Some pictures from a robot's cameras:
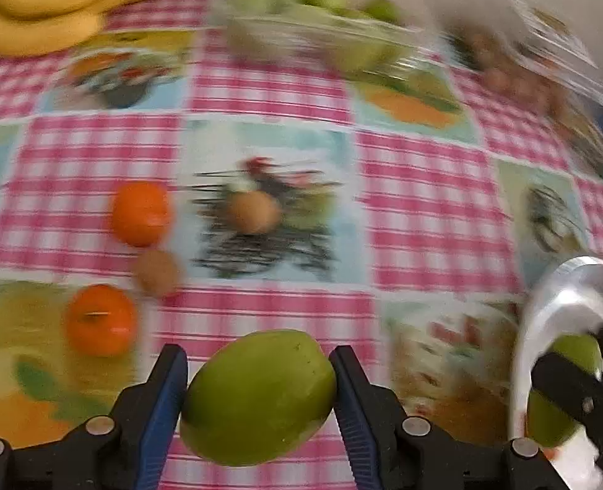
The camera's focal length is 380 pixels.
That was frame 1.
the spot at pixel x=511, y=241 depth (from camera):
0.26 m
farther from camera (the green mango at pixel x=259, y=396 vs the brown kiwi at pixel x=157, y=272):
the brown kiwi
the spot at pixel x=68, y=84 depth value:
0.25 m
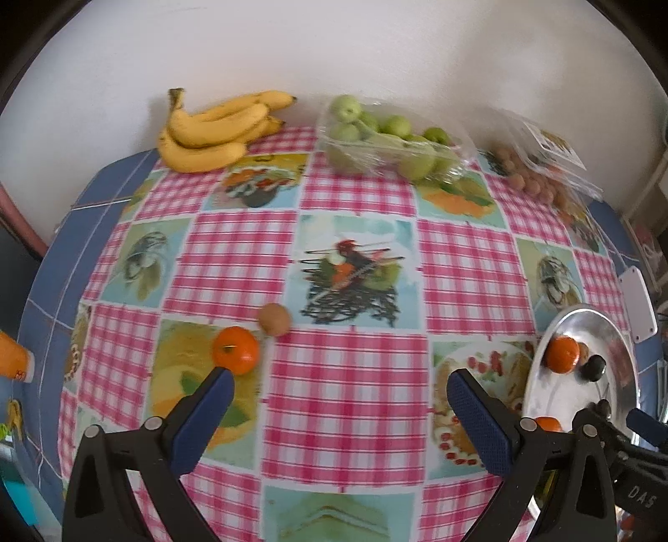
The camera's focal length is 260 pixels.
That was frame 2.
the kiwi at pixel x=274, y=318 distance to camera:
0.19 m
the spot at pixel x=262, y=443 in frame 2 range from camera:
0.16 m
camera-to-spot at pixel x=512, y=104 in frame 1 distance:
0.35 m
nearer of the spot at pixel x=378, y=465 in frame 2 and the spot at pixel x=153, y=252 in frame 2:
the spot at pixel x=378, y=465 in frame 2
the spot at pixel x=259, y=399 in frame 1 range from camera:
0.09 m
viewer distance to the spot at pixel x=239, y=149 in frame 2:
0.29 m
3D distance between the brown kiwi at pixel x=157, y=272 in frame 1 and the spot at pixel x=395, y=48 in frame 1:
0.24 m
